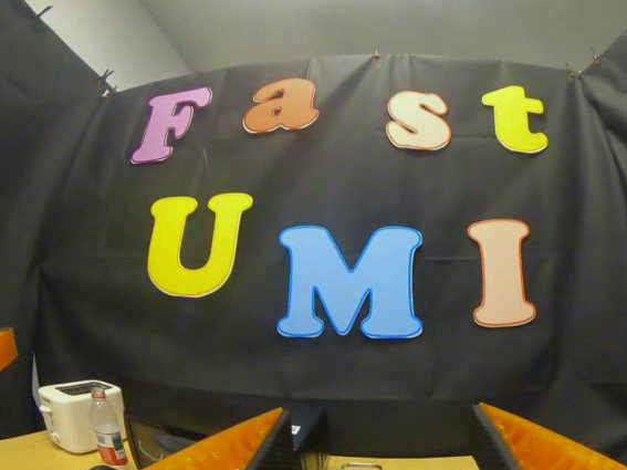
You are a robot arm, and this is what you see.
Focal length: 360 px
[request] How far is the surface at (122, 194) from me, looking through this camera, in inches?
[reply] 42.4in
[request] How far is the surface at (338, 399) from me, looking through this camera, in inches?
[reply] 29.3in
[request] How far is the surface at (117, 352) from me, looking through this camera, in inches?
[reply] 36.0in
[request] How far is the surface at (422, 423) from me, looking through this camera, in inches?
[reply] 26.7in
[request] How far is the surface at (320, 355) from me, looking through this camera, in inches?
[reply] 31.0in
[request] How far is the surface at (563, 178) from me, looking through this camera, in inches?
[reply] 30.4in
